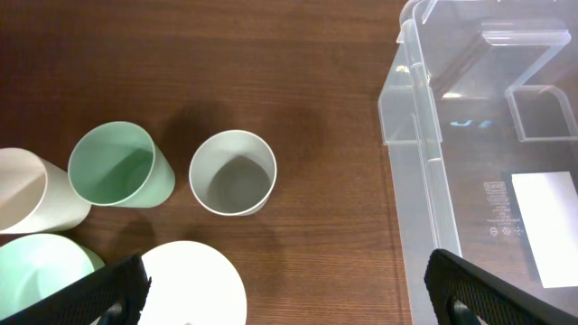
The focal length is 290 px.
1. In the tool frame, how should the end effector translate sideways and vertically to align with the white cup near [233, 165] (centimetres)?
Aligning the claw with the white cup near [233, 165] in the tool frame takes 6.5 centimetres left and 7.9 centimetres down.
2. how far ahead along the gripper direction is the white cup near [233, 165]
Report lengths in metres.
0.231 metres from the fingertips.
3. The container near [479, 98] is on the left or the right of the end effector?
Going by the photo, right.
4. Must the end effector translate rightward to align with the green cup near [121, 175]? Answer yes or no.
No.
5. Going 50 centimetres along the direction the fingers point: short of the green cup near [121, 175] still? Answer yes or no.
No.
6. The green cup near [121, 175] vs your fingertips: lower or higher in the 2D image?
In the 2D image, the green cup near [121, 175] appears higher than the fingertips.
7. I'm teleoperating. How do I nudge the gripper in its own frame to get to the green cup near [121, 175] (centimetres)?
You'd move 18.7 centimetres left, 8.2 centimetres down and 21.2 centimetres forward.
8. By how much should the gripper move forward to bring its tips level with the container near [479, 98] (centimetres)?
30.7 centimetres more.
